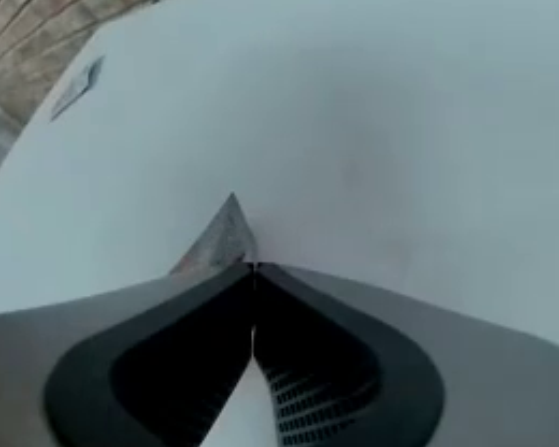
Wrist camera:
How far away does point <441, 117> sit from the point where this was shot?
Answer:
About 144 mm from the camera.
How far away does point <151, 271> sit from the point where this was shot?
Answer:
About 191 mm from the camera.
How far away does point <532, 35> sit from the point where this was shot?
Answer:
About 126 mm from the camera.
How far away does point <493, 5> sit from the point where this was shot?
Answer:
About 139 mm from the camera.
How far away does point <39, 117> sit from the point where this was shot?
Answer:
About 409 mm from the camera.
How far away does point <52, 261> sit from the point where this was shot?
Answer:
About 242 mm from the camera.
